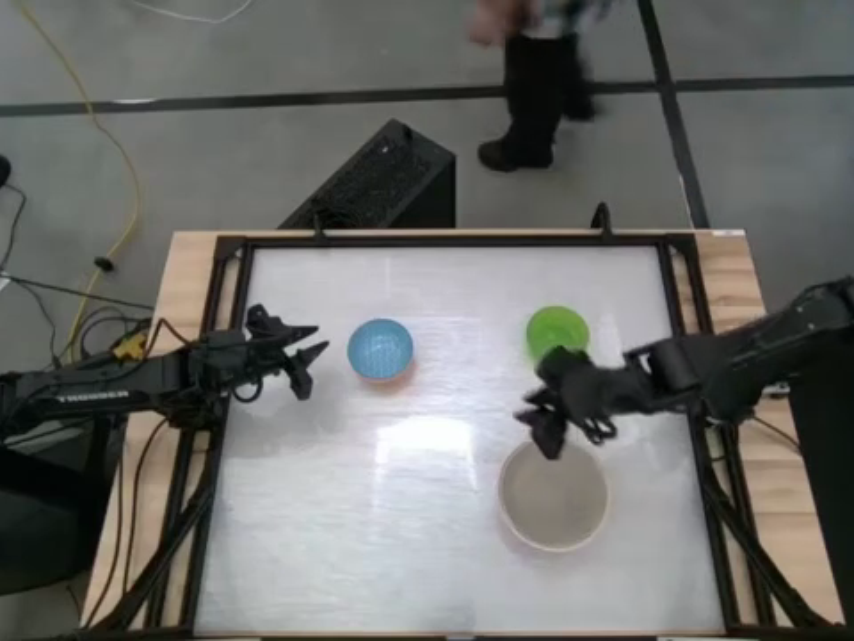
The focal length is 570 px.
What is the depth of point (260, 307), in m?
0.980
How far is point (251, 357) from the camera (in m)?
0.914
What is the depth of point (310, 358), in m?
0.987
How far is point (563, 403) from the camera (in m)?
0.771
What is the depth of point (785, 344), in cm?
65.7
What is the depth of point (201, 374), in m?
0.852
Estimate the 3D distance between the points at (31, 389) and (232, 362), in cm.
27.3
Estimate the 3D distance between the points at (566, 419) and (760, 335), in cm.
26.8
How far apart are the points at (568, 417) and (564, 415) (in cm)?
0.7
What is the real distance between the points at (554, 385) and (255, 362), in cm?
47.9
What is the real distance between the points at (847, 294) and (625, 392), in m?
0.309
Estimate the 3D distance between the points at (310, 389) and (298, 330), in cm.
12.1
